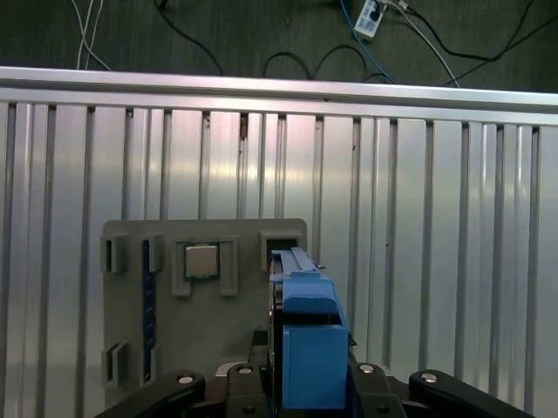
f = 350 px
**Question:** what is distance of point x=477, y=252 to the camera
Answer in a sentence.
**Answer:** From the viewpoint of this photo, point x=477, y=252 is 37.3 centimetres away.

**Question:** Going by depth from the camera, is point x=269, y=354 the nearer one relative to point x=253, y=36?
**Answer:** Yes.

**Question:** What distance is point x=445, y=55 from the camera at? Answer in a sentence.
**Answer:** Seen from the camera, point x=445, y=55 lies at a depth of 124.8 centimetres.

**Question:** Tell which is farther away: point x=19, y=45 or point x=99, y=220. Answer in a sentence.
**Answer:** Looking at point x=19, y=45 and point x=99, y=220, the one further back is point x=19, y=45.

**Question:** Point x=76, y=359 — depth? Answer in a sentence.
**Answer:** The distance between the camera and point x=76, y=359 comes out to 35.3 centimetres.

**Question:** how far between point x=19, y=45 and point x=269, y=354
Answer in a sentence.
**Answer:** Point x=19, y=45 and point x=269, y=354 are 152.9 centimetres apart.

